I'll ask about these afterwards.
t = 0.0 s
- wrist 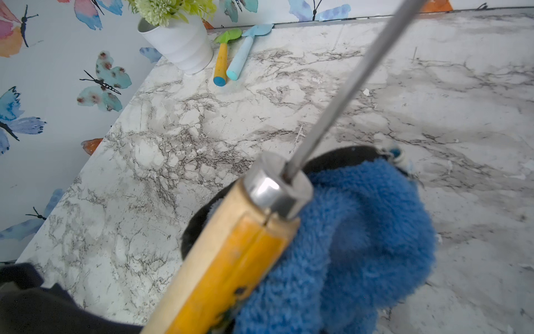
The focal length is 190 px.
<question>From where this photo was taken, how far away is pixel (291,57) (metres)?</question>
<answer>0.365 meters.</answer>
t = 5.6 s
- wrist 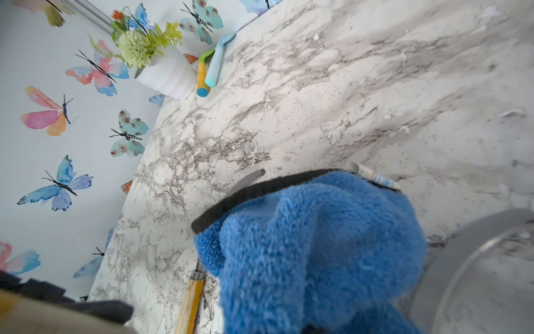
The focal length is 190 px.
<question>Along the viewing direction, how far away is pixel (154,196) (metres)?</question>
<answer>0.450 meters.</answer>
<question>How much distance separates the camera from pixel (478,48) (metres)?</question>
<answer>0.155 meters.</answer>
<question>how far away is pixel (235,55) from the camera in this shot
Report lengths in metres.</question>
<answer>0.430 meters.</answer>
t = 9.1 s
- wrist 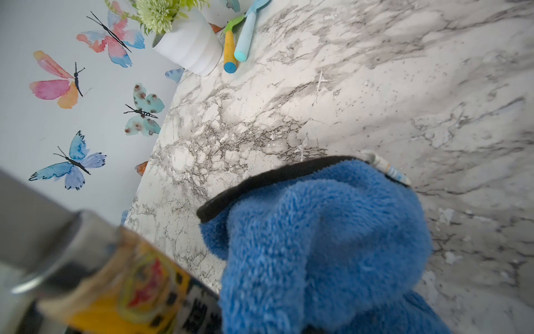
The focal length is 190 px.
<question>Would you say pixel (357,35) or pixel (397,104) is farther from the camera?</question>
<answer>Pixel (357,35).</answer>
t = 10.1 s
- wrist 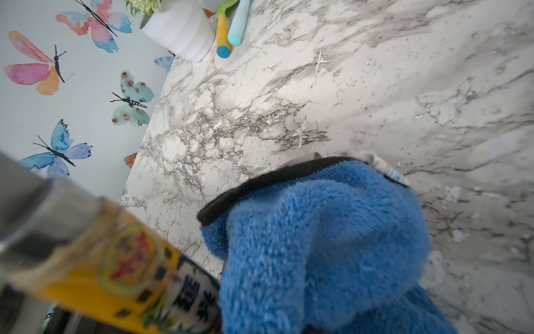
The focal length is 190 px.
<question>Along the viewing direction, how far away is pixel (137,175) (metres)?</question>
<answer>0.475 meters.</answer>
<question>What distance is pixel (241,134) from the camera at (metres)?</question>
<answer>0.278 meters.</answer>
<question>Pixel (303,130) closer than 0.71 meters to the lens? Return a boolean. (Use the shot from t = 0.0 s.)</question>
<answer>True</answer>
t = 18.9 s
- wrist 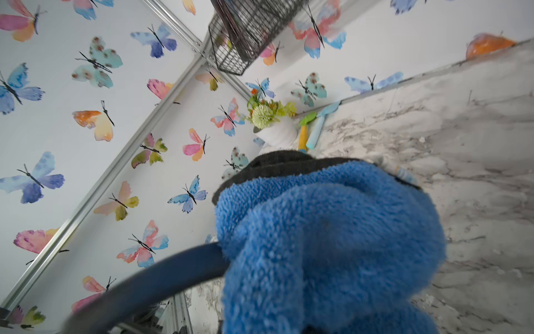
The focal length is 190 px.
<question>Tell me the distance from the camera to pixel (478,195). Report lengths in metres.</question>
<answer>0.228 meters.</answer>
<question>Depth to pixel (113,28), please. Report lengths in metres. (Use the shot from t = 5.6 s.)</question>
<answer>0.412 meters.</answer>
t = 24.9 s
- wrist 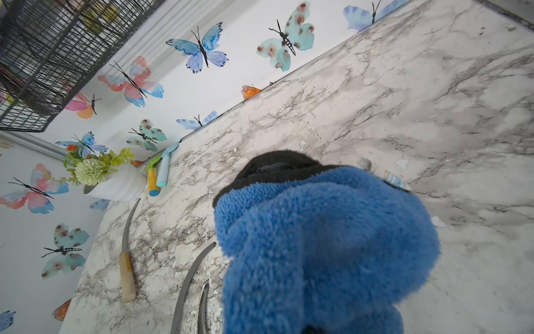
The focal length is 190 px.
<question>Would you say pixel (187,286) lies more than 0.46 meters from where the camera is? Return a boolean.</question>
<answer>False</answer>
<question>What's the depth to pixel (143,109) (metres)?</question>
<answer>0.573 meters.</answer>
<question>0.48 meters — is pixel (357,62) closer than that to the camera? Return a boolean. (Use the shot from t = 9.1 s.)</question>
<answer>True</answer>
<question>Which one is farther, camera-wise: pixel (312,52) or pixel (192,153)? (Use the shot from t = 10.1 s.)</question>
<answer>Pixel (192,153).</answer>
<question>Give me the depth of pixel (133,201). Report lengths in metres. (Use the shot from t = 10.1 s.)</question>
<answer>0.445 meters.</answer>
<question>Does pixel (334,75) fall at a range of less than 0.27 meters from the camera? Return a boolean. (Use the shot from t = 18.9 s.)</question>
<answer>False</answer>
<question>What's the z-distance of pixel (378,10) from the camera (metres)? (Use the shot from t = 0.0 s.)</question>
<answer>0.344 meters.</answer>
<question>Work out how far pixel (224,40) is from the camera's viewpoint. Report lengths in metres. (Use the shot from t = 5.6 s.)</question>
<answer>0.472 meters.</answer>
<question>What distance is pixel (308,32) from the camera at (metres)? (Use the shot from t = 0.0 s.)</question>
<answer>0.378 meters.</answer>
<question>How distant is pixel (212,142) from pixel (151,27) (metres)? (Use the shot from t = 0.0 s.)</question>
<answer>0.258 meters.</answer>
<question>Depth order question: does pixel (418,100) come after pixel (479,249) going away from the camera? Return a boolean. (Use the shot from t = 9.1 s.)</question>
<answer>True</answer>
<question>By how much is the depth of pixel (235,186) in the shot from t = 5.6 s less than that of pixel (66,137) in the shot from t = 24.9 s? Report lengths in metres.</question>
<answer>0.339 meters.</answer>
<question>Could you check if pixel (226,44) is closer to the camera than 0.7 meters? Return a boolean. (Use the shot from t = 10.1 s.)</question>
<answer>True</answer>
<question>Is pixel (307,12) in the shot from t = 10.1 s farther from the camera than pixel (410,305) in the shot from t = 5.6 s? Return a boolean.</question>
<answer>True</answer>
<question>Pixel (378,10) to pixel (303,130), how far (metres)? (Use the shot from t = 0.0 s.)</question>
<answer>0.266 meters.</answer>
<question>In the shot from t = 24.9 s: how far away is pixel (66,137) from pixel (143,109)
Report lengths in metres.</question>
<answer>0.302 meters.</answer>
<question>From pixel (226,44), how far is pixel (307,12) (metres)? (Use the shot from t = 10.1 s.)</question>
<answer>0.160 meters.</answer>
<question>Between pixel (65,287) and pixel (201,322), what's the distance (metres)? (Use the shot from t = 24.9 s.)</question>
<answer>0.588 meters.</answer>
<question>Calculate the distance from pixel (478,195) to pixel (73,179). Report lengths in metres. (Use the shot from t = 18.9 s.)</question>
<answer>0.921 meters.</answer>
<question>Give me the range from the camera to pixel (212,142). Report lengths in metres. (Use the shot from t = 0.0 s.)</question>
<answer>0.348 meters.</answer>
